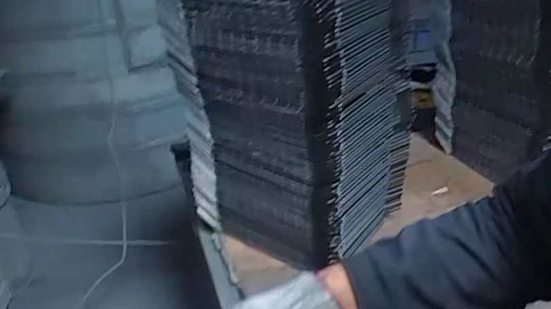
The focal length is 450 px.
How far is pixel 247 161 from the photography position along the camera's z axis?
2.250 ft

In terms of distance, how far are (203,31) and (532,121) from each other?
1.990 feet

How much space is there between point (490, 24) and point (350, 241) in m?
0.506

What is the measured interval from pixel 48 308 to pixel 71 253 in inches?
8.99

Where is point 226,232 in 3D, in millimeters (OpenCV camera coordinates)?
(-85, 135, 784)

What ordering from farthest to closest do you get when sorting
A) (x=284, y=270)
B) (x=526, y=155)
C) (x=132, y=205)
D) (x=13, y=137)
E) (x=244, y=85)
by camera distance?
1. (x=132, y=205)
2. (x=13, y=137)
3. (x=526, y=155)
4. (x=284, y=270)
5. (x=244, y=85)

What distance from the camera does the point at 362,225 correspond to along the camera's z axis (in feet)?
2.393

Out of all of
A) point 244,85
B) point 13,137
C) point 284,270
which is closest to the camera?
point 244,85

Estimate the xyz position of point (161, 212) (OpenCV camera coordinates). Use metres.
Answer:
(-0.423, 0.215, 1.678)

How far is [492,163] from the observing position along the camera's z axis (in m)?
0.897

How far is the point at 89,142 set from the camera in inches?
59.33

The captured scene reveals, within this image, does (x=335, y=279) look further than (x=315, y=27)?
No

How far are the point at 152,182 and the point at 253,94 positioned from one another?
3.658ft

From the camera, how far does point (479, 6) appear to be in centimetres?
87.3

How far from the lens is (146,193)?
5.399 feet

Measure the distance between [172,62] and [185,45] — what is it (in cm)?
4.1

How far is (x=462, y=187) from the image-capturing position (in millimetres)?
935

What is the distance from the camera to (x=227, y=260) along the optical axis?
0.746 m

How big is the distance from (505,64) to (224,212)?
585 mm

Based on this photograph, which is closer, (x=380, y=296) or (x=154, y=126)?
(x=380, y=296)

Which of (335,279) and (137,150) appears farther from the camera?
(137,150)

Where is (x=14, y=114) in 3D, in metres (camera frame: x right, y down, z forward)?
(-0.827, -0.127, 1.424)

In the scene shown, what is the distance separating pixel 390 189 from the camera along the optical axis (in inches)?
30.47
